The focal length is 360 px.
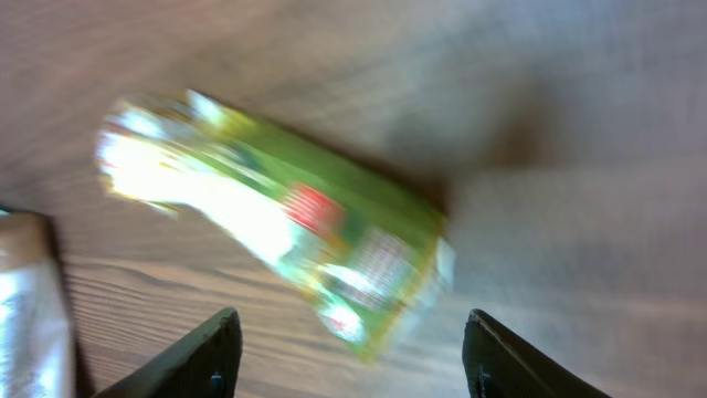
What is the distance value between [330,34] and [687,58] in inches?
4.40

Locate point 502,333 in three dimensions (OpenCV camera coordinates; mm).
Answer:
(33, 29, 77)

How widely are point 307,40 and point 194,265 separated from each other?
136mm

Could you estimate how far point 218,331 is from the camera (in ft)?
0.263

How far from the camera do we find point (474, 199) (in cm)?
13.5

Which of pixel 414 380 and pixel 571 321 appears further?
pixel 414 380

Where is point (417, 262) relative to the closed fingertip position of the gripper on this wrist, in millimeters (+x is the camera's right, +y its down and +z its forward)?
(26, -10, 44)

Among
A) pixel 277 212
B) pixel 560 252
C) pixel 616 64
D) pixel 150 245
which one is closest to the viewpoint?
pixel 616 64

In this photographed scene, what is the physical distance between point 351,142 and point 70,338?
27.4 cm

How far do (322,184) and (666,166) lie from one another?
4.52 inches

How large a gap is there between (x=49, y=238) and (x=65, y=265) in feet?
0.072

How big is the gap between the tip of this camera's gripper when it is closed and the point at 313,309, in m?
0.088

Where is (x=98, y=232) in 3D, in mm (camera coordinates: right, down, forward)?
(-158, 22, 223)

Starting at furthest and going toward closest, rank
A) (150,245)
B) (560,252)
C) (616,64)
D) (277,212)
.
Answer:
(150,245) → (277,212) → (560,252) → (616,64)

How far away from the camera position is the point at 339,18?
134 millimetres

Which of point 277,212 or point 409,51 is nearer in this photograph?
point 409,51

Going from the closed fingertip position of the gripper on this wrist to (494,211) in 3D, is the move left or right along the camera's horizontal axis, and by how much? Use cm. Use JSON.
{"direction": "right", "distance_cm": 5.4}

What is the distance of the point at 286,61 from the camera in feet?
0.479

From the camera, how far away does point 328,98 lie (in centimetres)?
14.4

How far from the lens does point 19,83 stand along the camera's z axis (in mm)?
211

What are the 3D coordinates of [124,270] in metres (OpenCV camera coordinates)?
(-0.143, 0.046, 0.225)

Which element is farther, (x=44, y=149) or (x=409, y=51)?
(x=44, y=149)

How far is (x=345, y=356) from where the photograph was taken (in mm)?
179

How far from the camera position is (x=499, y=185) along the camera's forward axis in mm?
130

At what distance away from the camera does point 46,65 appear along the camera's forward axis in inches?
7.80

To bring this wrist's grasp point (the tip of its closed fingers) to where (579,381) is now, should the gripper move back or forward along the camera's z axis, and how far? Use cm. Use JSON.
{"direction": "back", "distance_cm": 3.6}
